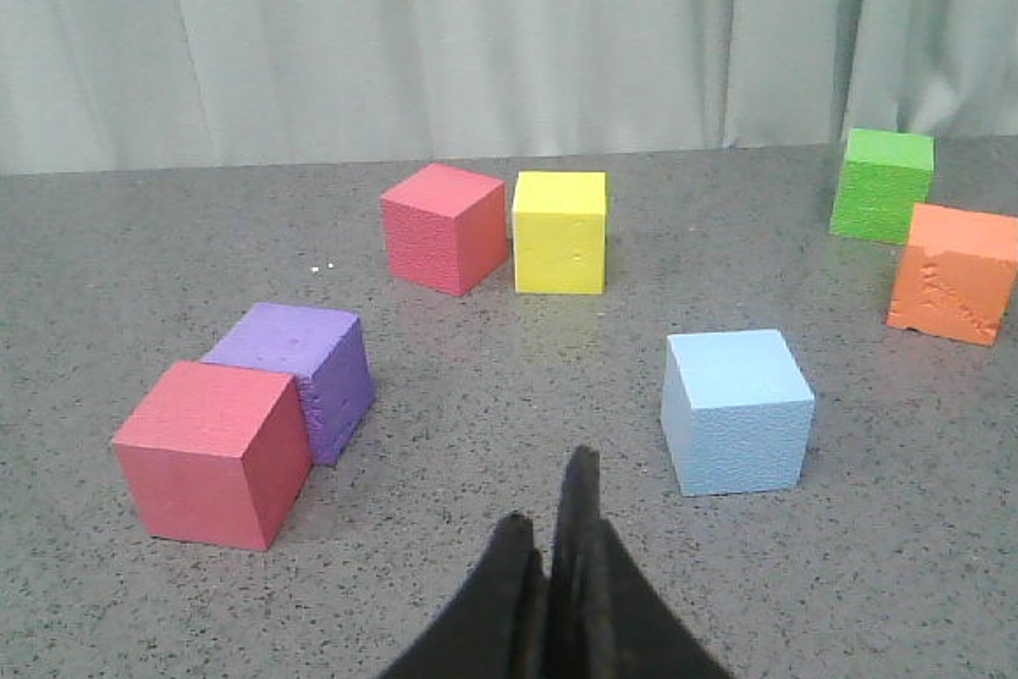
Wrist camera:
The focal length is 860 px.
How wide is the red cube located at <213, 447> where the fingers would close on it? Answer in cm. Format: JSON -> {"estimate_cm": 9.3}
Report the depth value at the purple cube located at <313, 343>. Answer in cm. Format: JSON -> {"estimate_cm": 43.9}
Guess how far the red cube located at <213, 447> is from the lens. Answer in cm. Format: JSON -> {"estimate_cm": 37.5}
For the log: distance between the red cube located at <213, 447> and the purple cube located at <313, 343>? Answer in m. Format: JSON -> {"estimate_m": 0.084}
